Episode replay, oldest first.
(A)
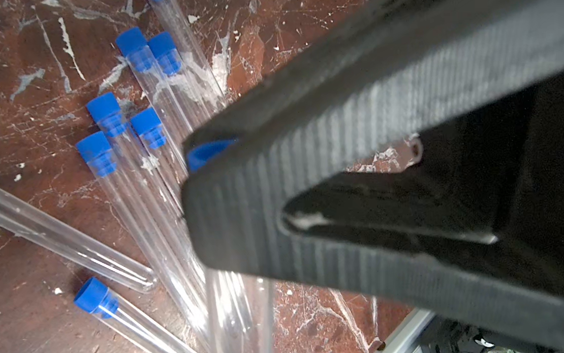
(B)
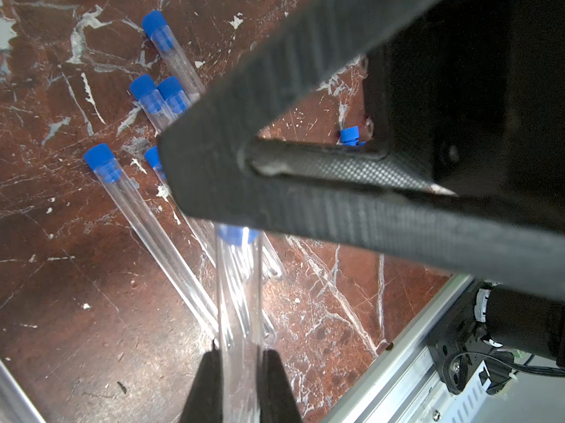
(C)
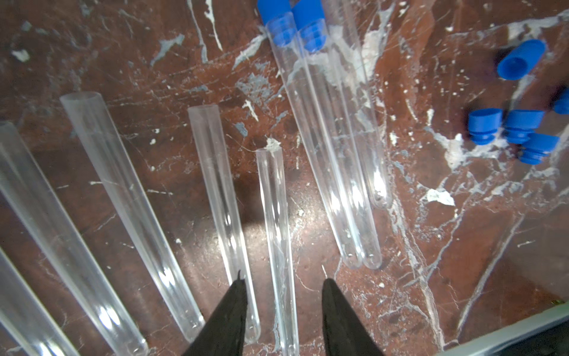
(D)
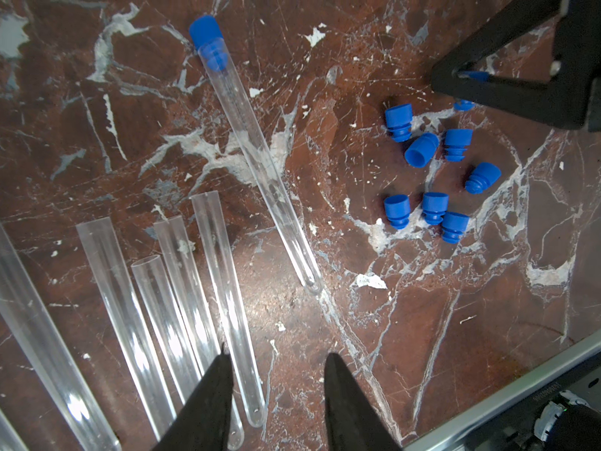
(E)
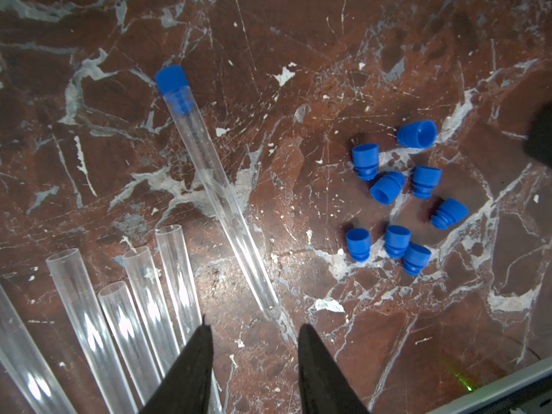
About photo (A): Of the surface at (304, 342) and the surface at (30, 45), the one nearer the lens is the surface at (30, 45).
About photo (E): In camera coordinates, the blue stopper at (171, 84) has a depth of 11.4 cm.
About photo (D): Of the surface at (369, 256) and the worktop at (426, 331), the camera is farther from the worktop at (426, 331).
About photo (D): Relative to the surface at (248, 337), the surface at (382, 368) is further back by 4.3 cm.
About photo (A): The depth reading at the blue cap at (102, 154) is 17.4 cm.
